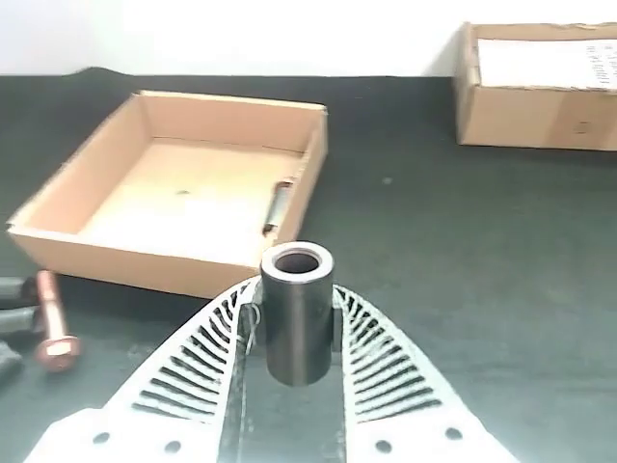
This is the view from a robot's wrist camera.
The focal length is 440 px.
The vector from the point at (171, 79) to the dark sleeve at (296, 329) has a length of 419 mm.
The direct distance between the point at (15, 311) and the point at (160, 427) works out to 255 mm.
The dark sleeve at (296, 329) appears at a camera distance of 114 mm.
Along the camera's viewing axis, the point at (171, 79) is 465 mm out.
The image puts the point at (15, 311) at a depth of 275 mm.
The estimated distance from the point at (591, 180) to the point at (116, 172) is 348 mm.
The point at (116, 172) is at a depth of 343 mm.
